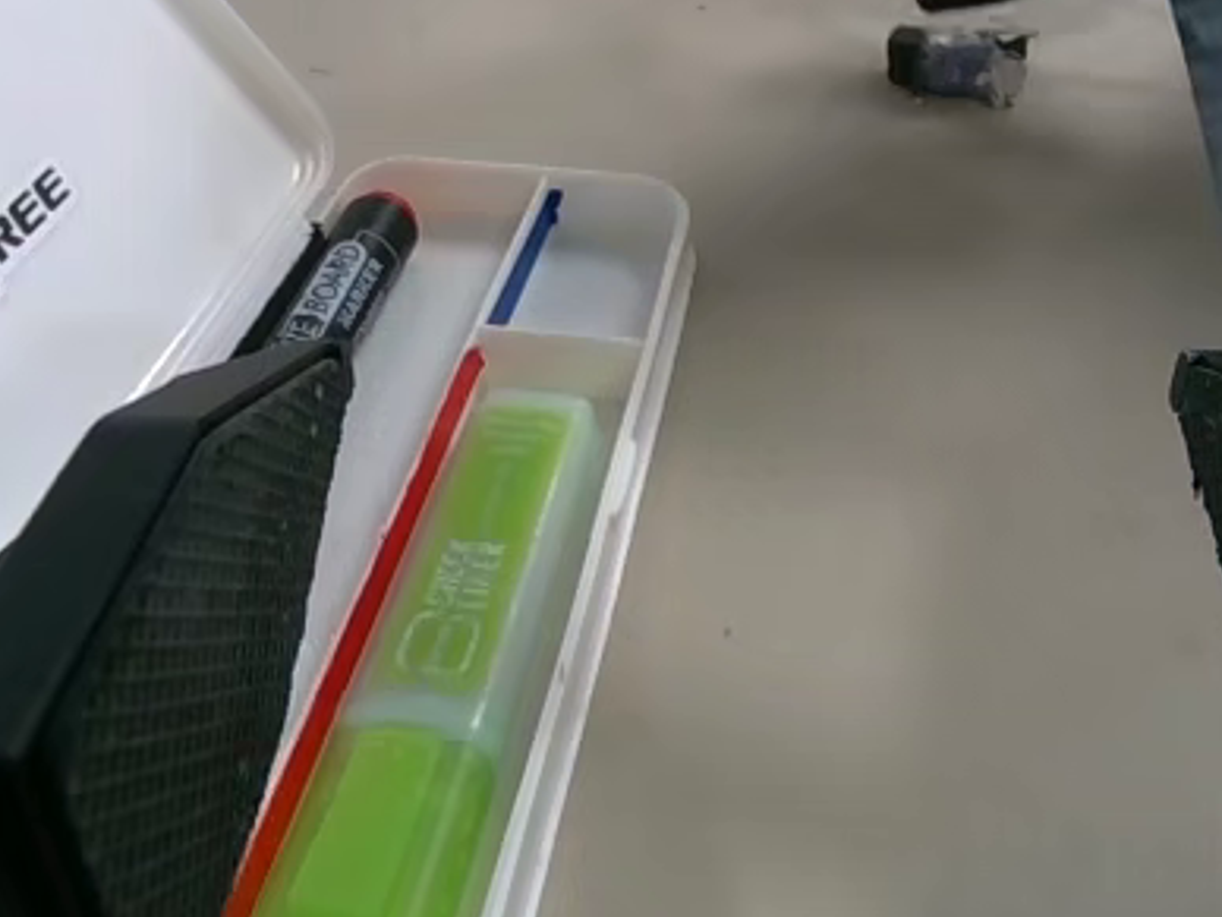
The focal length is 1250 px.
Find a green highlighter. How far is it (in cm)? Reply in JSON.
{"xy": [376, 887], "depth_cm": 16.5}
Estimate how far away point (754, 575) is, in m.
0.230
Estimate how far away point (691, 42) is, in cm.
37.7
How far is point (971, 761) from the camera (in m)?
0.202
